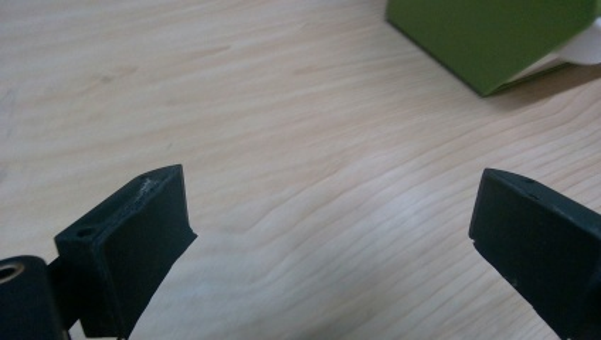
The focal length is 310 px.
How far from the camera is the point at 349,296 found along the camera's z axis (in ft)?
0.43

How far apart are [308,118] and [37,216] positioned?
157mm

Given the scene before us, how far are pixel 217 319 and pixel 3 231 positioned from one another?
0.392ft

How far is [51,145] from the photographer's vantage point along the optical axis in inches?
7.37

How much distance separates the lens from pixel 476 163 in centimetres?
17.4

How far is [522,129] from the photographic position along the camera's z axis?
0.19 m

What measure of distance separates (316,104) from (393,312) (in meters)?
0.13

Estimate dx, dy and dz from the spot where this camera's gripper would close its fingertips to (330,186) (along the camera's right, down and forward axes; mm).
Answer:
(7, 1, 53)

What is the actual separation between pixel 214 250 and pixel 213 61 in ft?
0.51

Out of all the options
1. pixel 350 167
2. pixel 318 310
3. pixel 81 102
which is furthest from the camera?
pixel 81 102

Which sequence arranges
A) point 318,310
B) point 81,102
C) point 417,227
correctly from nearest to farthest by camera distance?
point 318,310 → point 417,227 → point 81,102

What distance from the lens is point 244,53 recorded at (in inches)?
9.57

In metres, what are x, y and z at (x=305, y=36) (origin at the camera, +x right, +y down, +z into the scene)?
(0.004, -0.112, 0.256)

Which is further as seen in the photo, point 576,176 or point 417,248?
point 576,176

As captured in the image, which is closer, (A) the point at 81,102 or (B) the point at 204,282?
(B) the point at 204,282

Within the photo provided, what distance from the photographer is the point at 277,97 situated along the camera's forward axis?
21.0cm

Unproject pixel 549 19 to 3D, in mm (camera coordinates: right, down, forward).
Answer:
(126, -77, 154)

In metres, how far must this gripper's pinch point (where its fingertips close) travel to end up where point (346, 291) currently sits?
0.05

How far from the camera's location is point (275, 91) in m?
0.21

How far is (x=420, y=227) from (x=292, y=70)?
14.4cm

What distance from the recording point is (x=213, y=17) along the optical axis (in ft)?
0.91

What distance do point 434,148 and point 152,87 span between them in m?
0.19

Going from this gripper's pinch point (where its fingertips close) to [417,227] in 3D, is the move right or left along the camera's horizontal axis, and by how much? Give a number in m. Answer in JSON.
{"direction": "right", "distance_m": 0.048}

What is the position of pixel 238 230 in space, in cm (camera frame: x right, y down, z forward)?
(-3.0, 2.9, 15.1)

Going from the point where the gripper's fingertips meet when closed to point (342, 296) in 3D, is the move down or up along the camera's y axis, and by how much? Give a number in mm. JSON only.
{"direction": "down", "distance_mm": 47}

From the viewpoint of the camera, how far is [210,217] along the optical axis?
155mm

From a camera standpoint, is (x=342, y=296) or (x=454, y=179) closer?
(x=342, y=296)
